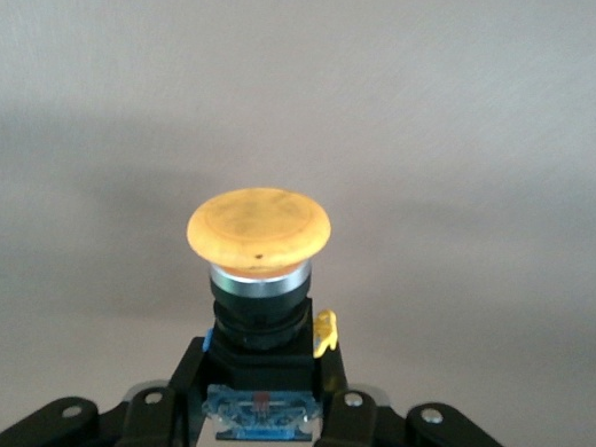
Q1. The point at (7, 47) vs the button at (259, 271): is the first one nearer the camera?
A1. nope

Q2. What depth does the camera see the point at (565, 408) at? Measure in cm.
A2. Somewhere near 27.3 centimetres.

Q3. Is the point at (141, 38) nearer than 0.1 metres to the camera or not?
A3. nope

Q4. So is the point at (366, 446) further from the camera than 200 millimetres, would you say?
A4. nope

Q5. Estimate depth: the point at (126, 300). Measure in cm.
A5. About 25.0 centimetres.

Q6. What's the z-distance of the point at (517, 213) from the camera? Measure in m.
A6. 0.245 metres, roughly.

